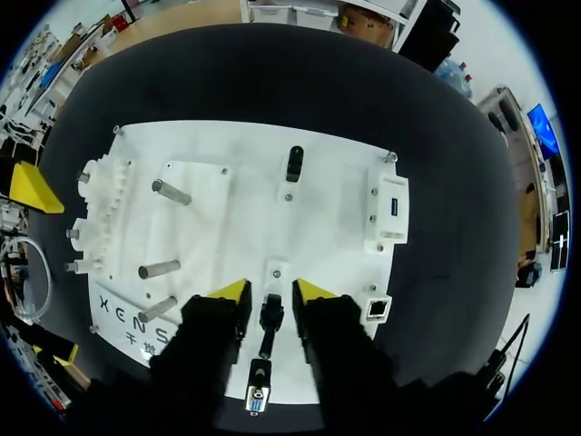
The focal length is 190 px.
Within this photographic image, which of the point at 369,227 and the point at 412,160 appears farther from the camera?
the point at 412,160

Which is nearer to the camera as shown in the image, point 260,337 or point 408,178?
point 260,337

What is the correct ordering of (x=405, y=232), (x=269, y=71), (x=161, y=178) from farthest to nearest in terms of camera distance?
(x=269, y=71) → (x=161, y=178) → (x=405, y=232)

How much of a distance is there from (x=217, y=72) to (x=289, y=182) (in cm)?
15.5

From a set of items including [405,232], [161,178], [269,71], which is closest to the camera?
[405,232]

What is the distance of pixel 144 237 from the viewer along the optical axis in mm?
130

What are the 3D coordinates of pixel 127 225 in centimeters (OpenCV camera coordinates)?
(-13.6, 1.1, 13.2)

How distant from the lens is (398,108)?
0.158m

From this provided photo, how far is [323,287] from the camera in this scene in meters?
0.126

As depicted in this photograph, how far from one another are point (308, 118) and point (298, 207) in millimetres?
81

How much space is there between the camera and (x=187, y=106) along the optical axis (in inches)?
6.07

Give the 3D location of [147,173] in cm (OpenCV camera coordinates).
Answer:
(-11.7, -3.5, 13.8)

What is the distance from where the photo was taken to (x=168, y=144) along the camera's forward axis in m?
0.141

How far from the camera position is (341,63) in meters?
0.166

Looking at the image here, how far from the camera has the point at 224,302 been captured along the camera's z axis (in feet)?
0.246

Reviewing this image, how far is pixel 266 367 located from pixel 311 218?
4.53 inches

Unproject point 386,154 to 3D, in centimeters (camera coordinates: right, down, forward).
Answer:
(9.1, -5.0, 14.1)

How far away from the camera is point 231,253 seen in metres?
0.130

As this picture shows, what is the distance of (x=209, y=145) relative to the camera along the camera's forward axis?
141 mm

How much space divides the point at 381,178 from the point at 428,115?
149mm

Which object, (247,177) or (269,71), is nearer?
(247,177)

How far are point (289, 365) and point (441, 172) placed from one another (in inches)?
9.22

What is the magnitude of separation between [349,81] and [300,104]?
7.1 centimetres
